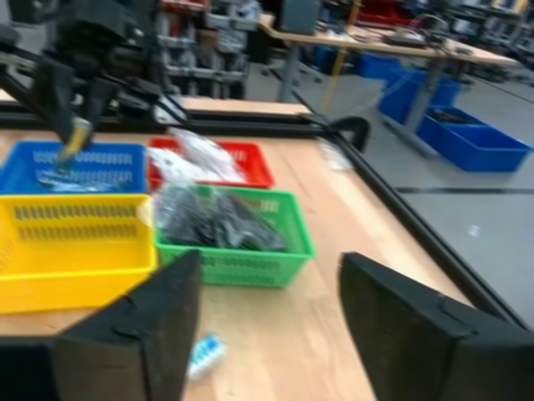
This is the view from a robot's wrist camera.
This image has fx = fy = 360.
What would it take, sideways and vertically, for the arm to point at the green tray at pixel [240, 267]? left 0.1 in, then down 4.9 in
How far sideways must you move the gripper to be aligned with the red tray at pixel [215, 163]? left 1.3 in
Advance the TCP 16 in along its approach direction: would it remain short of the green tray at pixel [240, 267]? nope
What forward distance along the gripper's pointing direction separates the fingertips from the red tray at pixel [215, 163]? 13.4 in
